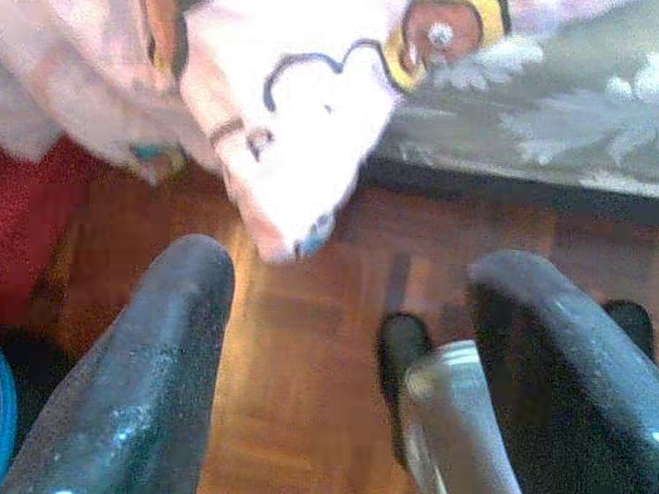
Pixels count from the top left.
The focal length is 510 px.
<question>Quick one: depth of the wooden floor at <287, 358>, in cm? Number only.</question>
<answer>66.8</answer>
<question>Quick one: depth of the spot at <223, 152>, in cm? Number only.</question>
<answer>22.5</answer>
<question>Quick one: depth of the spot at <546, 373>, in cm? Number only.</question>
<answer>7.2</answer>
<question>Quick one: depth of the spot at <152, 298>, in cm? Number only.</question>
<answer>7.3</answer>
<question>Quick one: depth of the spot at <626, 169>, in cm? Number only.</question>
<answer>39.7</answer>
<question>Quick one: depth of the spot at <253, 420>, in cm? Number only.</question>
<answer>67.0</answer>
